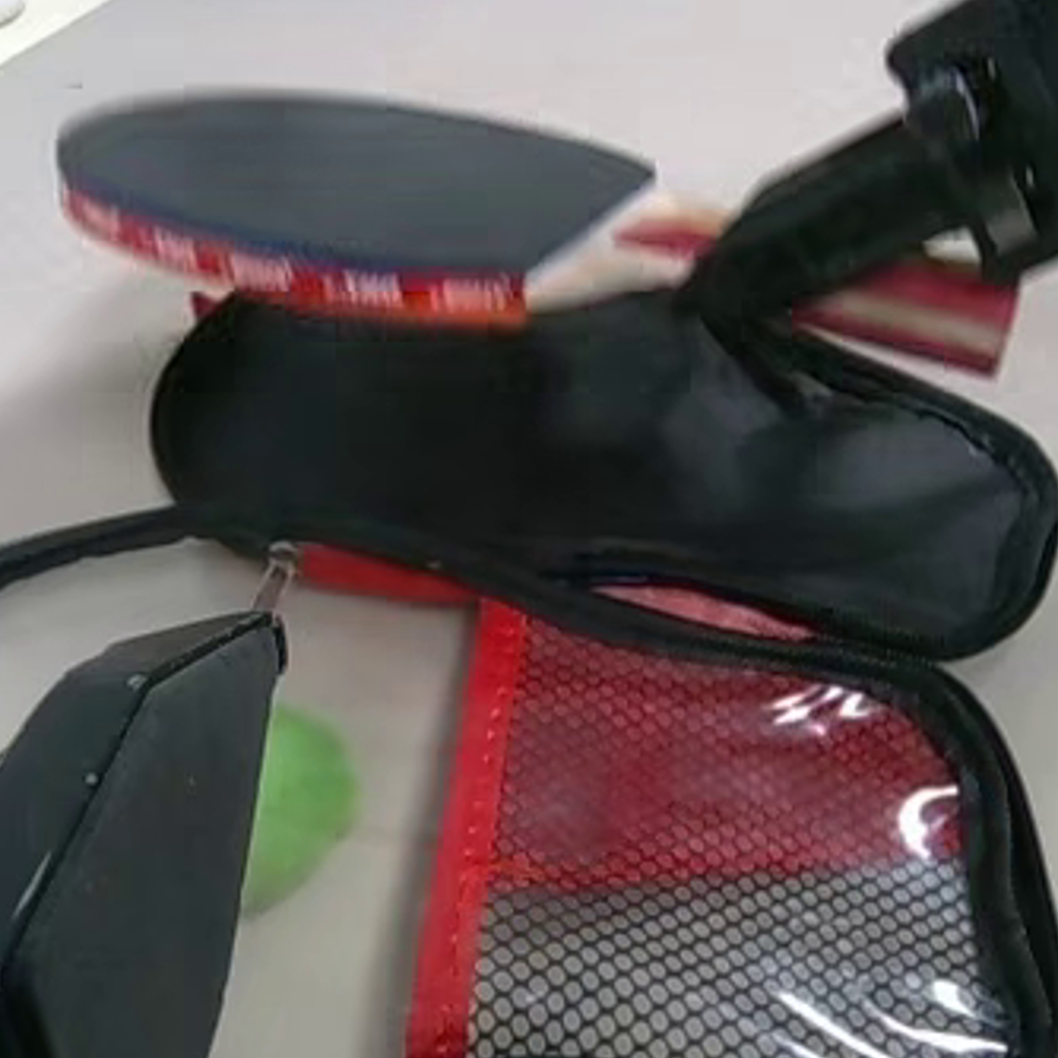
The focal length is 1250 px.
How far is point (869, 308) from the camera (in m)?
0.329
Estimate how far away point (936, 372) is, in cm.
38.7
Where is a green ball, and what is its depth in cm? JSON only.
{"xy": [305, 780], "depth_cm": 26.9}
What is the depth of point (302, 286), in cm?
28.8
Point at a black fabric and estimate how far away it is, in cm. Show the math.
Pixel: (600, 441)
Opposite edges: (181, 351), (1057, 527)
Span in pixels = √((1057 − 181)² + (527 − 351)²) = 894 px
Physical span ≈ 26.5 cm
Depth = focal length × physical span ÷ span in pixels = 1250 × 26.5 ÷ 894 = 37.1 cm
